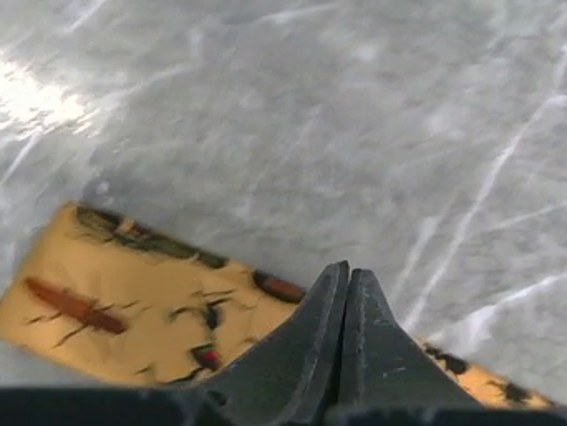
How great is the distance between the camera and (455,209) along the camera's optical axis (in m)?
0.235

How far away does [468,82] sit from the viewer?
0.233m

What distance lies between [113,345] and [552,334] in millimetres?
175

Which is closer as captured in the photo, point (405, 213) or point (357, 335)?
point (357, 335)

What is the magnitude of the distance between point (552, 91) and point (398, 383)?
0.203 metres

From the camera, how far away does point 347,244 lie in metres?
0.221

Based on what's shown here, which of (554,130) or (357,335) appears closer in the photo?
(357,335)

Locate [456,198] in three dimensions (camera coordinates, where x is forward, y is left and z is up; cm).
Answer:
(23.5, -6.4, 0.6)

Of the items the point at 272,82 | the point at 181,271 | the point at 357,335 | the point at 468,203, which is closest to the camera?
the point at 357,335

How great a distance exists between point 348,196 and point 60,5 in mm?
103

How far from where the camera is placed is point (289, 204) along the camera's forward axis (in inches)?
8.39

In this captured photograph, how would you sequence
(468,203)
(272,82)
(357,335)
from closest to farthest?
(357,335), (272,82), (468,203)

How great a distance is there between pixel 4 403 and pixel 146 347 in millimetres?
135

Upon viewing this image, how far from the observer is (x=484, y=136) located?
0.778 feet

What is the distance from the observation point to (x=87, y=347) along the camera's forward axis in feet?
0.541

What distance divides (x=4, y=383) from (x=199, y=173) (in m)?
0.079

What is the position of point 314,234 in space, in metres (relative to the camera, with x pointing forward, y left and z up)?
(0.217, -0.011, -0.007)

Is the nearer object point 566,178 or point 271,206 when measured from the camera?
point 271,206

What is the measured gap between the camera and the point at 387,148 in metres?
0.224

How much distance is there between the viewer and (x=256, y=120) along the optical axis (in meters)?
0.208

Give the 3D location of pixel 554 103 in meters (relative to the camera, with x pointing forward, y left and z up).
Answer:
(0.248, -0.109, 0.044)

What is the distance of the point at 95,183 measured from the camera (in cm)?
19.4

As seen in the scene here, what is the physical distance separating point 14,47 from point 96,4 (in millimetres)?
25
